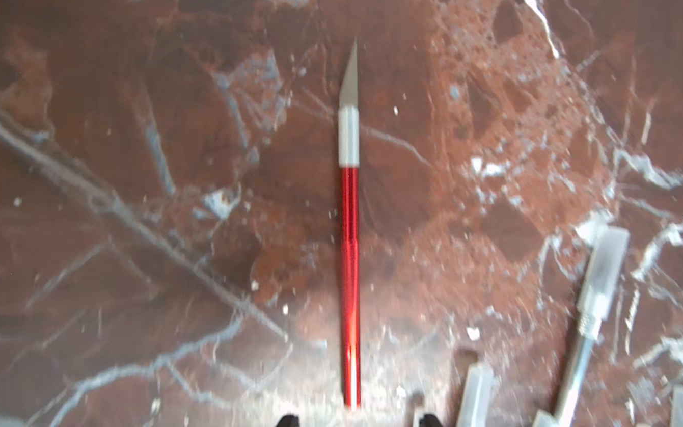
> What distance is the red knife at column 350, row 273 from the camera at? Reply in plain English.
The distance from the camera to the red knife at column 350, row 273 is 137 mm.
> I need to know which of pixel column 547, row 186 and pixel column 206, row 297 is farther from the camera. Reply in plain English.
Measured from the camera, the farther of pixel column 547, row 186 and pixel column 206, row 297 is pixel column 547, row 186.
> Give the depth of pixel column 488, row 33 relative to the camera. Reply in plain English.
The photo places pixel column 488, row 33 at a depth of 147 mm.
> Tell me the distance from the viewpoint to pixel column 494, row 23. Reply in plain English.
Seen from the camera, pixel column 494, row 23 lies at a depth of 147 mm.
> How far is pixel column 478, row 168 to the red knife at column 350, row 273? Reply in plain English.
Straight-line distance, pixel column 478, row 168 to the red knife at column 350, row 273: 72 mm.
